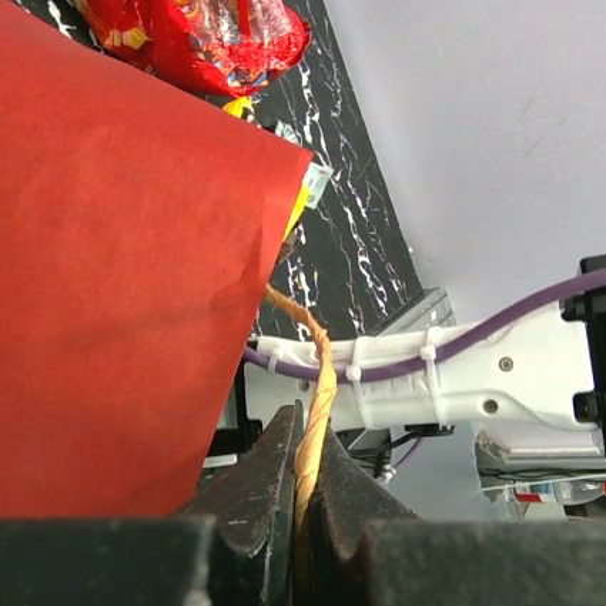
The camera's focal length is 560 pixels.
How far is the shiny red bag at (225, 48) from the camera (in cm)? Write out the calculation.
True size ≈ 17.6 cm
Opposite edges: (106, 48), (304, 48)
Apparent size = 304 - 106 = 198 px
Depth = focal length · true size / apparent size = 560 · 17.6 / 198 = 49.8 cm
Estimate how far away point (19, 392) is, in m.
0.173
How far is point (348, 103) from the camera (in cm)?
73.3
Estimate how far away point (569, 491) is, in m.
0.858
